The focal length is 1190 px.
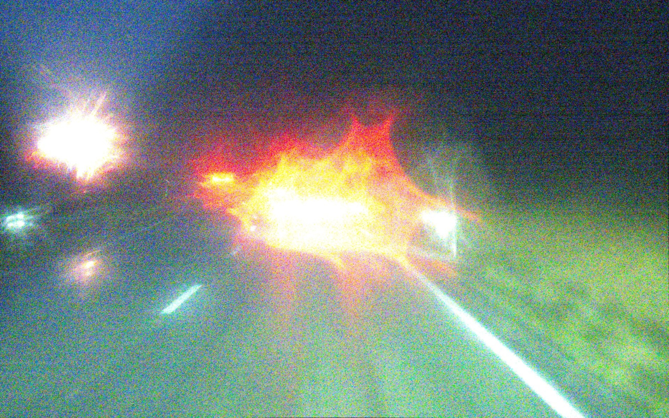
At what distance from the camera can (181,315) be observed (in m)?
14.5

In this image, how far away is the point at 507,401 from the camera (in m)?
8.54

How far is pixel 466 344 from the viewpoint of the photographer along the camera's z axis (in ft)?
37.6

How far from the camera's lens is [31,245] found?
85.0 ft

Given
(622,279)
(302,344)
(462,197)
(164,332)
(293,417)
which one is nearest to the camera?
(293,417)

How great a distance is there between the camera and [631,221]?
1807 centimetres

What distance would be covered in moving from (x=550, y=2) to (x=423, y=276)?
14.4 metres

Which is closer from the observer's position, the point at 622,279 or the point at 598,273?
the point at 622,279

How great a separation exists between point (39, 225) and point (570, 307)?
1536 centimetres

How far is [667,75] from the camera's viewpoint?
23215 mm

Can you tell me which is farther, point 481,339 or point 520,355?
point 481,339

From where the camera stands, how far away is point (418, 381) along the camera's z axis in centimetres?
932

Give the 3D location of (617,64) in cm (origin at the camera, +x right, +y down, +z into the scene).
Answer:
(613, -298, 2566)

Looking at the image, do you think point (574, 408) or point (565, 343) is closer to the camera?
point (574, 408)

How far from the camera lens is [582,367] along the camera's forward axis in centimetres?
970

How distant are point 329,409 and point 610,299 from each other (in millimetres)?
6866

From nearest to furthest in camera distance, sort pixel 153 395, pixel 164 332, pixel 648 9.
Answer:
1. pixel 153 395
2. pixel 164 332
3. pixel 648 9

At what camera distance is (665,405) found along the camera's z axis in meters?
7.84

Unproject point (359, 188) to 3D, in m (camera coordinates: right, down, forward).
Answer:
(0.60, -0.36, 26.70)

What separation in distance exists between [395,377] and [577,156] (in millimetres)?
23119

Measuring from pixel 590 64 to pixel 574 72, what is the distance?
58 centimetres

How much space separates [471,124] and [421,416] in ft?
143

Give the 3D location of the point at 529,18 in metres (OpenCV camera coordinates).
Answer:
(5.45, -5.12, 33.07)
